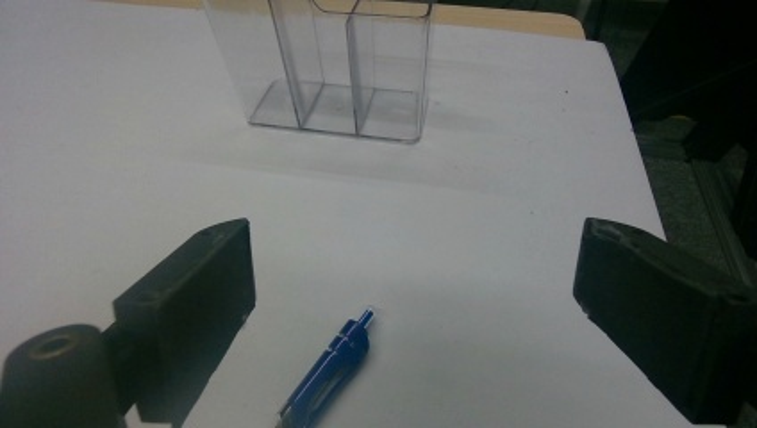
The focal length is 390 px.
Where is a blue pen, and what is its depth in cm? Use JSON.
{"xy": [331, 375], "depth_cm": 16.6}
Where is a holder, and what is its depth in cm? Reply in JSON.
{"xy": [340, 88], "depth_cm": 24.4}
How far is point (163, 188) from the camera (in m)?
0.246
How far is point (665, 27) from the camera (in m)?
1.017
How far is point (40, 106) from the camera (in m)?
0.306
